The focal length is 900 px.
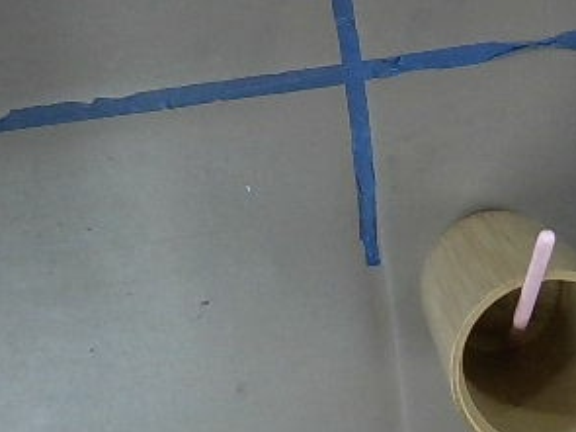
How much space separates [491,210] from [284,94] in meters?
0.122

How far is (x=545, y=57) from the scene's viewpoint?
0.448m

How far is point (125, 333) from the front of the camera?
1.607ft

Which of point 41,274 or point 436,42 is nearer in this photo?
point 436,42

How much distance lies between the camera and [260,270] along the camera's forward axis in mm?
479

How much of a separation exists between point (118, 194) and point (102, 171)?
0.014m

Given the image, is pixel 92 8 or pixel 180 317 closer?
pixel 92 8

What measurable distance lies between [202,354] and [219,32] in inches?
6.71

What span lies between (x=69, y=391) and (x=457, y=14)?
287 millimetres

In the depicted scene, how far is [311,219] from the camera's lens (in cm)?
47.1

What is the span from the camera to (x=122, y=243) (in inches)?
18.87

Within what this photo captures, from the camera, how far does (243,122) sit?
462mm

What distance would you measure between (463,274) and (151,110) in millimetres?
182

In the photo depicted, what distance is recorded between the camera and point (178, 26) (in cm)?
45.4

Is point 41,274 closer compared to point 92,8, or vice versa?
point 92,8

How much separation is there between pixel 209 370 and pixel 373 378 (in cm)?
8.9

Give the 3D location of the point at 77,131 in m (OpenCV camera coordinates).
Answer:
(-0.107, -0.042, 0.468)

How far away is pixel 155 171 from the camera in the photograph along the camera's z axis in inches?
18.50

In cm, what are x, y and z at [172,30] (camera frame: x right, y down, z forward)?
(-5.7, -9.2, 45.5)

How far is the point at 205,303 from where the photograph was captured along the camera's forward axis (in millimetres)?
484

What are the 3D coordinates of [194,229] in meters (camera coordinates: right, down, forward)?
(-0.049, 0.007, 0.476)
